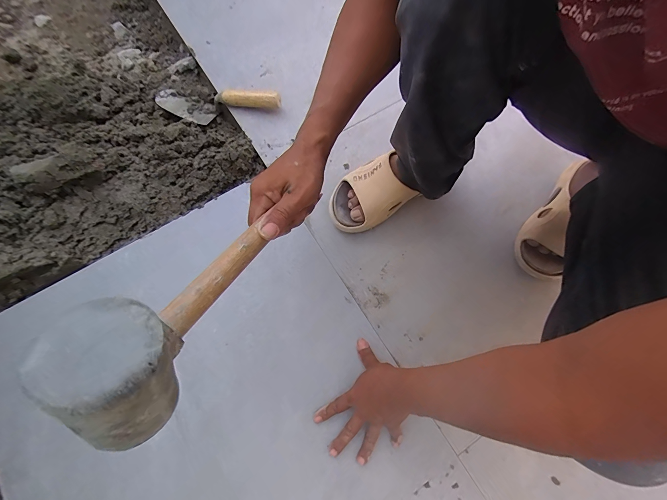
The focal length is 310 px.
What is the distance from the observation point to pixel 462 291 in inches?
22.04

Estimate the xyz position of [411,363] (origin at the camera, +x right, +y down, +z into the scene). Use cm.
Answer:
(13.1, 19.1, 51.6)

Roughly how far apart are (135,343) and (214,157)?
51.4cm

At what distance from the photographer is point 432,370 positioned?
355mm

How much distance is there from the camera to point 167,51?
0.74 meters

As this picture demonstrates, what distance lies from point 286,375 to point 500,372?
34.5cm

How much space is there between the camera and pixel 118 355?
17.1 cm

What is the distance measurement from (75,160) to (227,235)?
0.29 metres

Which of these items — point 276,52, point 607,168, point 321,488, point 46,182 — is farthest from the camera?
point 276,52

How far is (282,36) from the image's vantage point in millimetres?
716

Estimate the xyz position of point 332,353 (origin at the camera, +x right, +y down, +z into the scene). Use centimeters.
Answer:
(-0.2, 17.6, 52.3)

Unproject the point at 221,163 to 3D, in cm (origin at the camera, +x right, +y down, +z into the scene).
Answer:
(-22.6, -17.5, 61.8)

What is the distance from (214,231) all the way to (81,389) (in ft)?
1.46

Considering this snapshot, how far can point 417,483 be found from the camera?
47.1cm

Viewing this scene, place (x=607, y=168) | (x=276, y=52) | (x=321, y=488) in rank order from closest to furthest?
1. (x=607, y=168)
2. (x=321, y=488)
3. (x=276, y=52)

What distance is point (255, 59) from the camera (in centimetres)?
69.5

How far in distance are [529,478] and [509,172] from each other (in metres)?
0.54

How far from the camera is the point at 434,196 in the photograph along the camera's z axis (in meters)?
0.52

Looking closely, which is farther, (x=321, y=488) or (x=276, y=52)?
(x=276, y=52)

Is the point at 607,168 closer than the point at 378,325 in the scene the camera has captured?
Yes

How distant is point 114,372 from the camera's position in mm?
166

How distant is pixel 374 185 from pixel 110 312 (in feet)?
1.45

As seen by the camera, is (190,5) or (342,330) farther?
(190,5)
